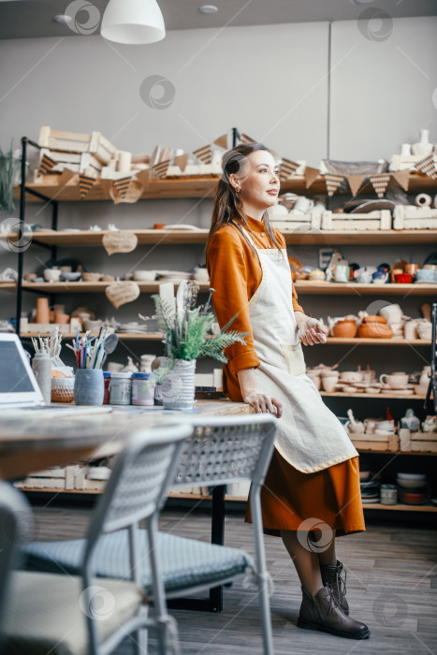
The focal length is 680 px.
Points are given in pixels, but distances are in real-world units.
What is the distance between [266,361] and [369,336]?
201cm

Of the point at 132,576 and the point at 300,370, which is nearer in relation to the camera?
the point at 132,576

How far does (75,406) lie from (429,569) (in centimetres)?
202

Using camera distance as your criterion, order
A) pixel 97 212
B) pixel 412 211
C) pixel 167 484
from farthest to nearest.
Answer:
pixel 97 212
pixel 412 211
pixel 167 484

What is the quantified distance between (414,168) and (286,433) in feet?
8.32

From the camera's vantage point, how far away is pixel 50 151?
15.0 feet

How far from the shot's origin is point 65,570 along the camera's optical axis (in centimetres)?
124

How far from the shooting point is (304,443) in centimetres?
217

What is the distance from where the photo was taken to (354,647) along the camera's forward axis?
2.10 metres

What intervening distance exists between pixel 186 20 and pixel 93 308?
2.09 meters

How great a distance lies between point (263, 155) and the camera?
2.33 m

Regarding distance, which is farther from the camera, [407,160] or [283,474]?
[407,160]

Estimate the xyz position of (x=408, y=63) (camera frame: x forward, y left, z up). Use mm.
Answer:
(4555, -1268, 1765)

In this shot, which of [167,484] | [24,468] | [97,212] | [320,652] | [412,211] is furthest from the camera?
[97,212]

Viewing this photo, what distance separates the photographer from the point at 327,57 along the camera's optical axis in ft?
15.3

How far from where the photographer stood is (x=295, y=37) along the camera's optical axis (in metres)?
4.70

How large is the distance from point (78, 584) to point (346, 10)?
4314 mm

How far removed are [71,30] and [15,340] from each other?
384 cm

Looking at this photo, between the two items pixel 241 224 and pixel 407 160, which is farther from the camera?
pixel 407 160

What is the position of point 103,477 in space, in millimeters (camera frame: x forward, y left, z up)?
(4188, 706, -922)

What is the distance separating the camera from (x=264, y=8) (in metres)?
4.53

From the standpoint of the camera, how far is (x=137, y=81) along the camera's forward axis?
4.91m

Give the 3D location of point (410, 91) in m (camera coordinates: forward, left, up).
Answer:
(4.54, -1.28, 1.57)
